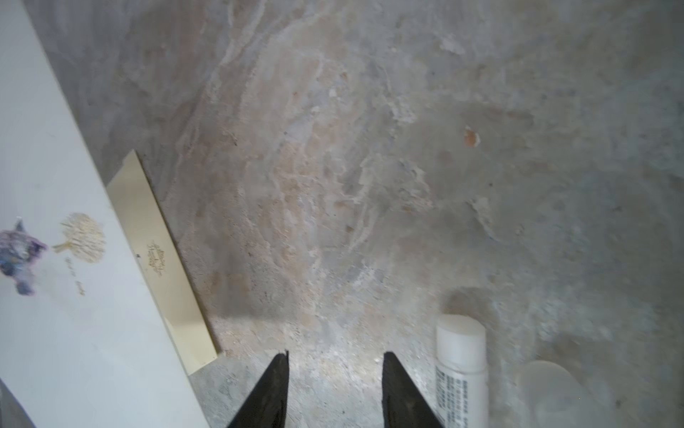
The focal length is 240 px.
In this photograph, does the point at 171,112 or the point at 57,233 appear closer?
the point at 57,233

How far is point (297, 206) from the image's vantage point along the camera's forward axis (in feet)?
0.598

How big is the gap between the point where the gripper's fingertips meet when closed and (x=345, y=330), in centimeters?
7.8

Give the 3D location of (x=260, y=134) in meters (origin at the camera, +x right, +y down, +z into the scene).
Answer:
(-0.057, -0.072, 0.193)

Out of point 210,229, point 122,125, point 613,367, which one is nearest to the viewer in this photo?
point 613,367

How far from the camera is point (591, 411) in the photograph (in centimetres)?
12.0

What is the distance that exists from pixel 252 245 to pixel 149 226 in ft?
0.435

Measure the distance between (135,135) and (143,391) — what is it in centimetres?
24.1

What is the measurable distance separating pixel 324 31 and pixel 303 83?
3.5 cm

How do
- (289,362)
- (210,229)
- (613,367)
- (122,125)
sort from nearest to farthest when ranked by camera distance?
(613,367), (289,362), (210,229), (122,125)

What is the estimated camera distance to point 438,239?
0.475 ft

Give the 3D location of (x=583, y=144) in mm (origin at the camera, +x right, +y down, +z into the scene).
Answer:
(124, -40, 118)

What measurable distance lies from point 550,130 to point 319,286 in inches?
6.23

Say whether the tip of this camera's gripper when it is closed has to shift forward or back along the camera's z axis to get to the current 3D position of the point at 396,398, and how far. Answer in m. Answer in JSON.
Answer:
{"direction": "back", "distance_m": 0.023}

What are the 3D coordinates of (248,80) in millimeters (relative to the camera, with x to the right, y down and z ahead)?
(-67, -115, 196)

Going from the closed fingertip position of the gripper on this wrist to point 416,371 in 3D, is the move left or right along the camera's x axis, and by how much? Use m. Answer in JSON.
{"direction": "right", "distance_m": 0.056}

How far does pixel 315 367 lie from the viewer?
0.592 feet

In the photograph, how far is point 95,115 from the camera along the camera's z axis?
28.7cm

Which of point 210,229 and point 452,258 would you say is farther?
point 210,229

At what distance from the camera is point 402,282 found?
0.504 feet

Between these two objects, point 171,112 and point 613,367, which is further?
point 171,112

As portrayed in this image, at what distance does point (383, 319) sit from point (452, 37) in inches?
6.47

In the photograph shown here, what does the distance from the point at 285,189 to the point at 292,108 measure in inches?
2.26

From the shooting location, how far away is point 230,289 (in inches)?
8.30

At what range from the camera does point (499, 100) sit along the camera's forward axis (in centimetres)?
13.0

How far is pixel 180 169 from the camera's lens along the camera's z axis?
232 millimetres

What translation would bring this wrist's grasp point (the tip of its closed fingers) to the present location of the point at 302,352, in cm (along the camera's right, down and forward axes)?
(-2.0, 3.7, 9.0)
